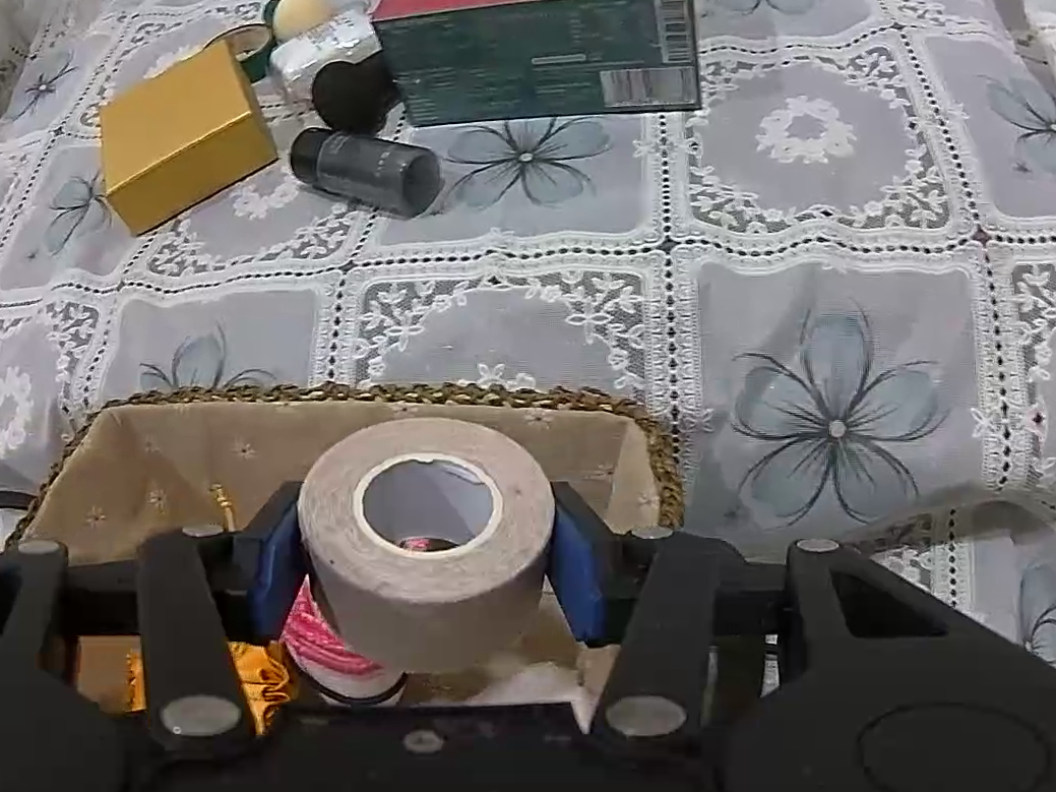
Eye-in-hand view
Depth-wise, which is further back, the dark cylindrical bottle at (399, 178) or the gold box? the gold box
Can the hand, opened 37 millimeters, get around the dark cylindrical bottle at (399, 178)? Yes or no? yes
